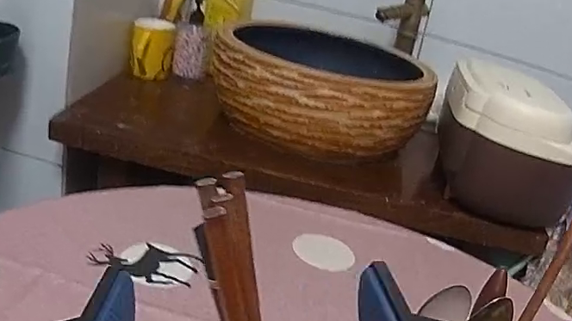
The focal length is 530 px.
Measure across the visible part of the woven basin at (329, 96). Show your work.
True size ≈ 34.3 cm
Edge pixels: (212, 67), (423, 120)
Size in the image = √((423 - 212)² + (120 - 67)²) = 218 px
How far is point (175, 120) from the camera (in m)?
0.852
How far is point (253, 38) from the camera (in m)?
0.975
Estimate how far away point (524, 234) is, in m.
0.705
